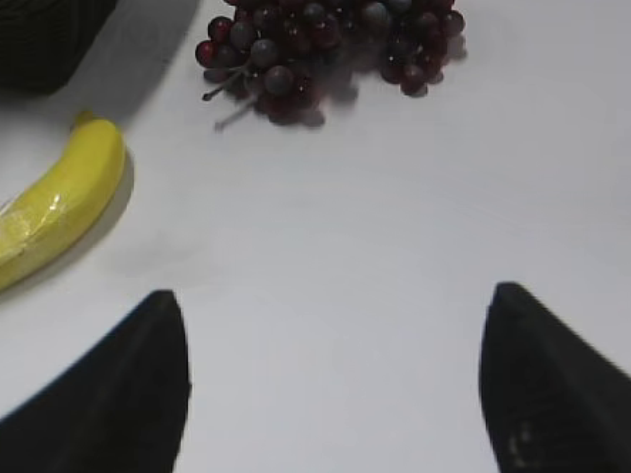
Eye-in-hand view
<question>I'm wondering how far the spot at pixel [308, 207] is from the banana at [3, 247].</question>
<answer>16.5 cm</answer>
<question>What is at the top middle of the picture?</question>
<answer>It is bunches of dark red grapes.</answer>
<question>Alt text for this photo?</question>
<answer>A robot gripper's view of a white surface with fruit near its edges.</answer>
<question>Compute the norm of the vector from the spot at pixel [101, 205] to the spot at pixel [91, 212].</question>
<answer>0.8 cm</answer>
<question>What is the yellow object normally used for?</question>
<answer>It is a banana, which is normally peeled and eaten, though this one may be a fake used for display.</answer>
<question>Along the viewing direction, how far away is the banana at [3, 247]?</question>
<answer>36.5 cm</answer>
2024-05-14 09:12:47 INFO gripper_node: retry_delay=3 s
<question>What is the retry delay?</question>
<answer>3 s</answer>
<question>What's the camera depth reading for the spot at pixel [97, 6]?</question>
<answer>47.2 cm</answer>
